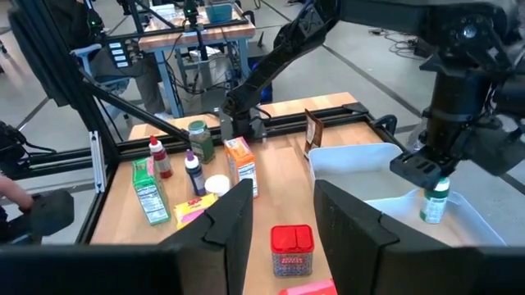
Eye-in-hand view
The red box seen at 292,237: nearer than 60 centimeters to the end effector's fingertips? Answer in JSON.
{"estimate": true}
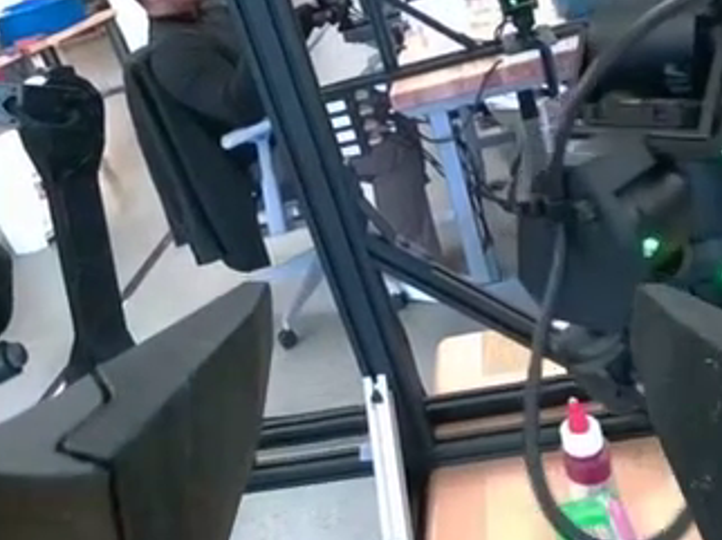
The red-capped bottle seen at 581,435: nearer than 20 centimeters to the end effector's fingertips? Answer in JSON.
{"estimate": false}
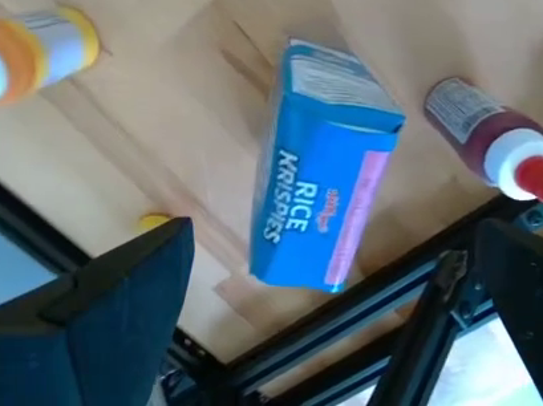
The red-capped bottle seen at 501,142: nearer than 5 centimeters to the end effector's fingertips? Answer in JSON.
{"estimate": false}
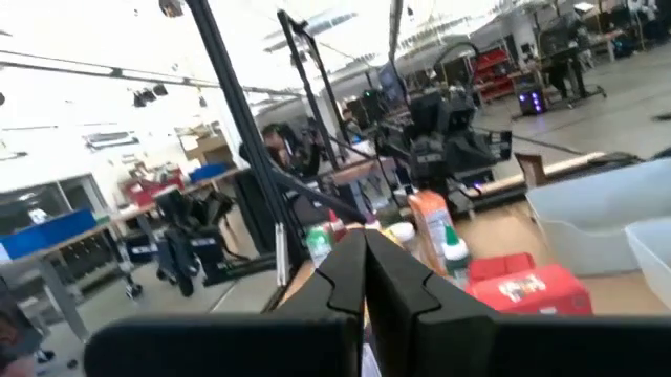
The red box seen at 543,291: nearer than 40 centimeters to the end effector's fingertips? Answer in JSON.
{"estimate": true}
